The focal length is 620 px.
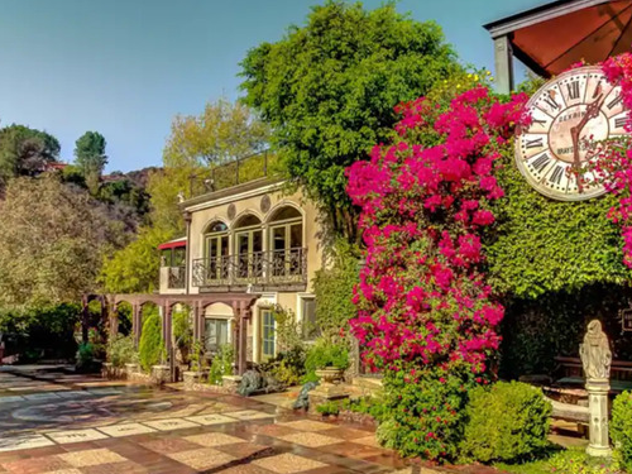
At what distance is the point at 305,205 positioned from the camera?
738 inches

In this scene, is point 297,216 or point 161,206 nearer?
point 297,216

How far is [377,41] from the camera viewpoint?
15.6m

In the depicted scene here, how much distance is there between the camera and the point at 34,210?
103 feet

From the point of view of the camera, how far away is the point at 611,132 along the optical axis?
7.14 metres

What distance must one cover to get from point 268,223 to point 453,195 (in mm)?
12685

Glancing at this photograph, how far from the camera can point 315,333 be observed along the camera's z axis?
17.4m

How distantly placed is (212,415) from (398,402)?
5211 mm

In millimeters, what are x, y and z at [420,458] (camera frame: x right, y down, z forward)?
(1395, 2950, 8306)

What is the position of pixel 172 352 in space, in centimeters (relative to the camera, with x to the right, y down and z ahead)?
(-408, 328, 1805)

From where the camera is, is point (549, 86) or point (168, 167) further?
point (168, 167)

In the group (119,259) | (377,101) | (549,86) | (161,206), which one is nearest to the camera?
(549,86)

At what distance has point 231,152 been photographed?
35952 mm

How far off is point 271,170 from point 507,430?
43.2ft

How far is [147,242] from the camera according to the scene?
102ft

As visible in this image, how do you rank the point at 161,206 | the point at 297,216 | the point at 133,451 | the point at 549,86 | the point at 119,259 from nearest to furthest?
the point at 549,86, the point at 133,451, the point at 297,216, the point at 119,259, the point at 161,206

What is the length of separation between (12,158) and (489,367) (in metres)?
56.6

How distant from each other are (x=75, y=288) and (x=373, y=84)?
20263 mm

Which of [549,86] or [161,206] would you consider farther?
[161,206]

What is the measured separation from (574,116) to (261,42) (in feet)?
37.0

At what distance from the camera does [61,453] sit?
9.08 m

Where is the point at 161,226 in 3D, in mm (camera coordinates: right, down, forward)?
(-9147, -612, 37312)

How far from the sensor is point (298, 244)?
1985cm
